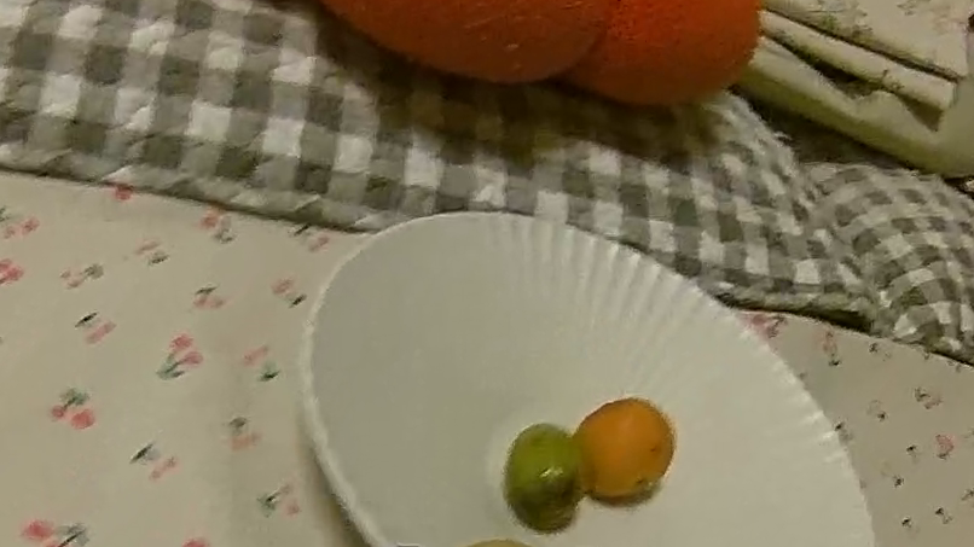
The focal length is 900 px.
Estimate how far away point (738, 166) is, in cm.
48.1
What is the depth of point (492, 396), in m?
0.322
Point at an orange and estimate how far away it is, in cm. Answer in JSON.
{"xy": [627, 443], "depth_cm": 30.2}
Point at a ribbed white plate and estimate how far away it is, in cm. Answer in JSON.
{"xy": [465, 329], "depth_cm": 32.4}
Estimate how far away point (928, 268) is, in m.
0.526
